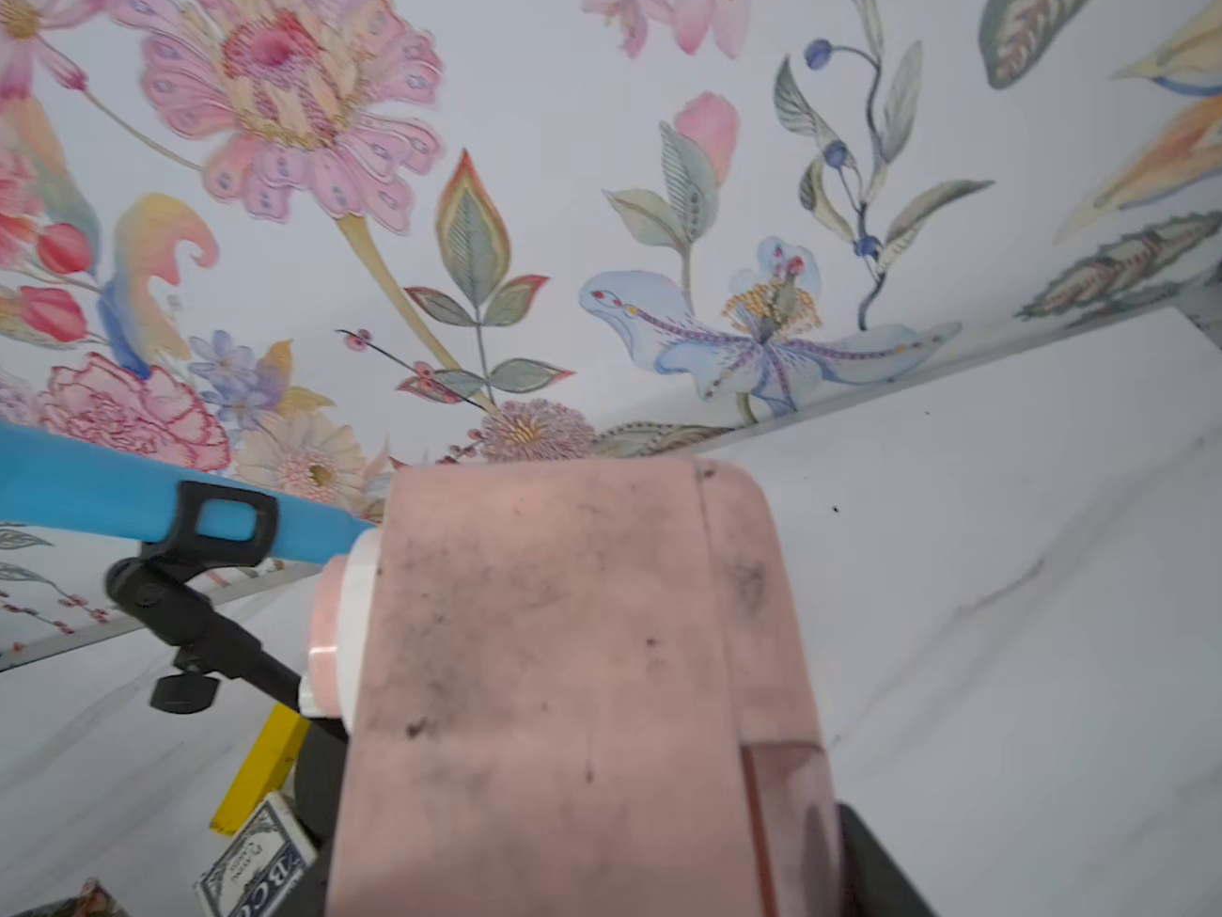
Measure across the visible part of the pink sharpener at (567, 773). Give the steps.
Physical size ≈ 6.0 cm
Endpoints: (344, 775), (830, 772)
Size in pixels = √((830 - 344)² + (775 - 772)²) = 486 px
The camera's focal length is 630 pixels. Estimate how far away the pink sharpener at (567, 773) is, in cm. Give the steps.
Depth = focal length × physical size / size in pixels = 630 × 6.0 / 486 = 7.8 cm
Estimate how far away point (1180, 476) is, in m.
0.305
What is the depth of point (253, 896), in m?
0.350
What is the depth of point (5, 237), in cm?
37.5
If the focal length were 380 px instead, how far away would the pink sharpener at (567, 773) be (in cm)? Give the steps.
Depth = focal length × physical size / size in pixels = 380 × 6.0 / 486 = 4.7 cm
